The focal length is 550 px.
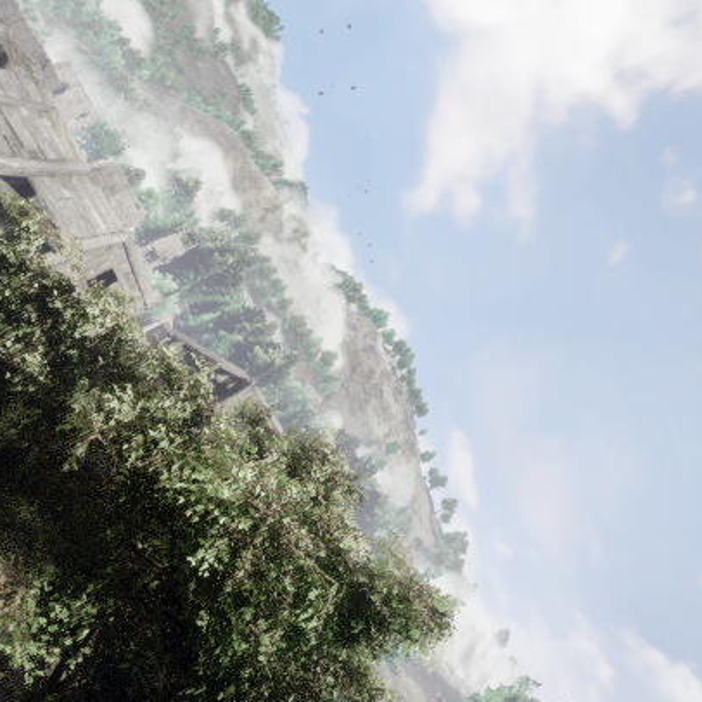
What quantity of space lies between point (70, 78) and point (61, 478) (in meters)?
83.3

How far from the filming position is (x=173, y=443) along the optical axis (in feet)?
27.4

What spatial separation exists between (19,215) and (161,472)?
4805mm

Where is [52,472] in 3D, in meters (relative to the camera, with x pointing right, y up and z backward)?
(-4.65, -1.93, -9.32)

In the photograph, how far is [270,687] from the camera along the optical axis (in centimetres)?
669

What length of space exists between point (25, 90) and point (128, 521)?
16.9 meters

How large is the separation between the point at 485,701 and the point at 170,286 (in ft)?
185

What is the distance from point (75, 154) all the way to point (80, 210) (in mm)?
2383

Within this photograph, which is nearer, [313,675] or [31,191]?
[313,675]

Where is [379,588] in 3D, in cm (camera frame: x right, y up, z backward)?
(37, -281, -657)

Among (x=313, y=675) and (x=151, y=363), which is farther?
(x=151, y=363)

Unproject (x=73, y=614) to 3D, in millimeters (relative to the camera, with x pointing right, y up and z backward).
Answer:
(-3206, -3095, -6909)

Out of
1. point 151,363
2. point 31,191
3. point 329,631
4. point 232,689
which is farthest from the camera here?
point 31,191

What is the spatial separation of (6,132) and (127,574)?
49.8 feet

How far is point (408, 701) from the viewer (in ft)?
226

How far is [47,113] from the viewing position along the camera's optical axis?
19.1m

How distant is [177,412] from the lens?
8.27m

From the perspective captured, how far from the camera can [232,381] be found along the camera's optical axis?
4343cm

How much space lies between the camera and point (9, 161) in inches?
632

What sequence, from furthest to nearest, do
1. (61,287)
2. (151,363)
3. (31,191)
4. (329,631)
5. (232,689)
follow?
1. (31,191)
2. (151,363)
3. (61,287)
4. (329,631)
5. (232,689)

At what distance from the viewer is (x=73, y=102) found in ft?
252

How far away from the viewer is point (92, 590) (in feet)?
23.1
